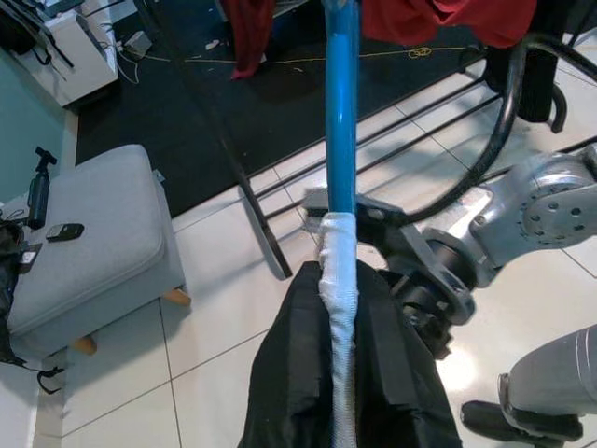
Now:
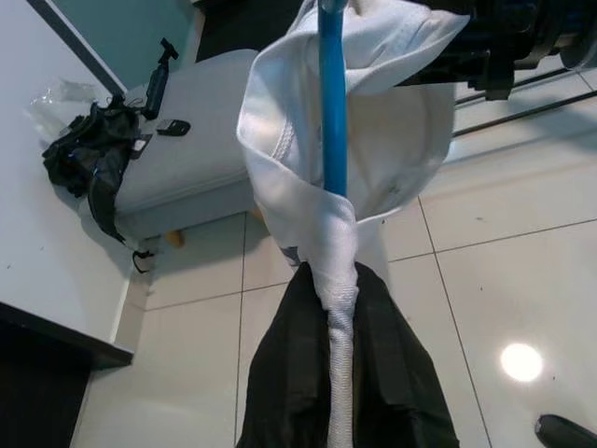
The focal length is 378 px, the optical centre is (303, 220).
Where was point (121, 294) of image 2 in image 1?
[29, 426]
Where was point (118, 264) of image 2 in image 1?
[20, 393]
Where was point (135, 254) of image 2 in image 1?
[41, 375]
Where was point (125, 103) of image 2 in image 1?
[3, 217]
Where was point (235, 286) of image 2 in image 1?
[162, 376]
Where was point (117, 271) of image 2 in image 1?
[19, 401]
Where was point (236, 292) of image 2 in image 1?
[165, 382]
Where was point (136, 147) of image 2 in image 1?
[25, 260]
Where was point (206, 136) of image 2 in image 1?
[103, 233]
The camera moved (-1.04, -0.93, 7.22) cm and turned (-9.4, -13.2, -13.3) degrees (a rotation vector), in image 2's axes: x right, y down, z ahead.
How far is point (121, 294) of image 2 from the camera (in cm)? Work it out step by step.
Same point in image 1: (29, 426)
Lens distortion: small
Corrected for the turn = (29, 426) rotated by (9.4, 13.2, 13.3) degrees = (130, 286)
Parallax in x = 130 − 121 = 9 px, too small to triangulate
Depth by eye ≈ 108.5 cm
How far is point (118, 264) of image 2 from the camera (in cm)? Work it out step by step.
Same point in image 1: (20, 393)
Lens distortion: small
Corrected for the turn = (20, 393) rotated by (9.4, 13.2, 13.3) degrees = (127, 258)
Parallax in x = 127 − 118 = 9 px, too small to triangulate
Depth by eye ≈ 109.8 cm
